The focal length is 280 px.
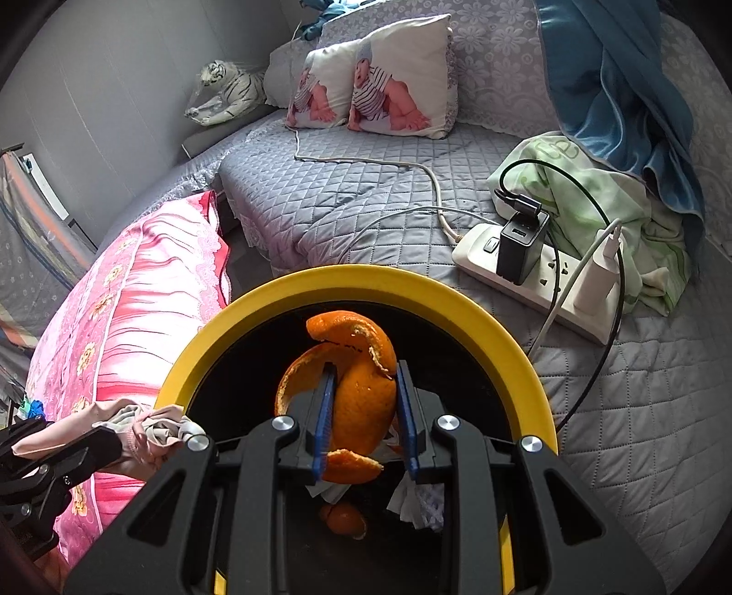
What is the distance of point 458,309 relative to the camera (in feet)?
0.545

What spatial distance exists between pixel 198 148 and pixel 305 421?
6.823 ft

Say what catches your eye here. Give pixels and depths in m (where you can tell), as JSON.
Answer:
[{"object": "green cloth", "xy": [641, 220]}, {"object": "grey quilted bed", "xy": [348, 202], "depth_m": 0.480}, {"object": "large orange peel", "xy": [362, 394], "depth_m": 0.100}]

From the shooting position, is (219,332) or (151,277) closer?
(219,332)

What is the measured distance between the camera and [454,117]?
0.590 meters

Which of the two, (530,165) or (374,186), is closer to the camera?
(530,165)

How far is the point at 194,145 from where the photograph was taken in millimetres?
1462

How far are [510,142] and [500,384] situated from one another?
0.633 metres

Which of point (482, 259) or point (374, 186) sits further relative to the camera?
point (374, 186)

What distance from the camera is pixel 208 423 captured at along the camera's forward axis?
0.640 feet

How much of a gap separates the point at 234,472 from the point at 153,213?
1.971 ft

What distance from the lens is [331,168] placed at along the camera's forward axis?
1.923 feet

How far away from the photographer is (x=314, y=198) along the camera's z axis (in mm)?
507

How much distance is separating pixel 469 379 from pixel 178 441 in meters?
0.174

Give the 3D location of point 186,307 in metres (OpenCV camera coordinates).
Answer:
(-0.227, 0.012, 0.305)

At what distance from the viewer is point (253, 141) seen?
104.3cm

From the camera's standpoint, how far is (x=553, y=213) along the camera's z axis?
0.953ft

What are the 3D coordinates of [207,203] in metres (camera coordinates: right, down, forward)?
(-0.374, -0.222, 0.562)
